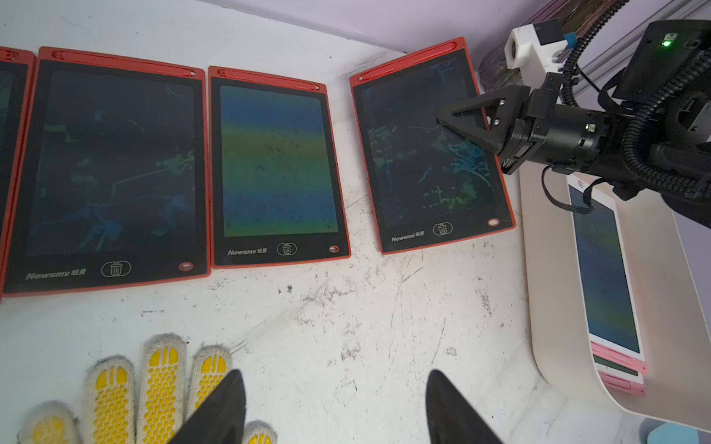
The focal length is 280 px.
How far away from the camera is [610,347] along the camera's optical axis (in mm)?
419

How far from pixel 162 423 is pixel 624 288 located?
0.63 meters

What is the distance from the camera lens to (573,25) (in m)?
0.43

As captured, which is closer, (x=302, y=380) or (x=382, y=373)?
(x=302, y=380)

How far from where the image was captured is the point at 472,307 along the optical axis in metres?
0.37

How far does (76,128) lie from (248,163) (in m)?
0.15

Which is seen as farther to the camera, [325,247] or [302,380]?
[325,247]

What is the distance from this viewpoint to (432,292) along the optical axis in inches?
13.85

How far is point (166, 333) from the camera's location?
233mm

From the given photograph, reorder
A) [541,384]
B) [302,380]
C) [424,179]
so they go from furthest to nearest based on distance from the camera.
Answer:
[541,384] → [424,179] → [302,380]

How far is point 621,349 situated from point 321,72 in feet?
1.85

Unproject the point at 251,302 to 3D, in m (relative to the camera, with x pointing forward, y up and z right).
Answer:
(0.266, -0.073, -0.100)

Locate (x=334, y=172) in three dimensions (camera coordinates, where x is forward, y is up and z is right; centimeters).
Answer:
(34.6, 5.6, -2.7)

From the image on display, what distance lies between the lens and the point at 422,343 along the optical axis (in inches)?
12.79

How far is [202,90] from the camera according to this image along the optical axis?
0.31 metres

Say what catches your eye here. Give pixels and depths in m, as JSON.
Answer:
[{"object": "white-framed tablet", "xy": [603, 273], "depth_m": 0.464}, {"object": "yellow work glove", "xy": [152, 396], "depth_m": 0.210}]

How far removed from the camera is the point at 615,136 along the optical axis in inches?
11.06

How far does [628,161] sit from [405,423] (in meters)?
0.31
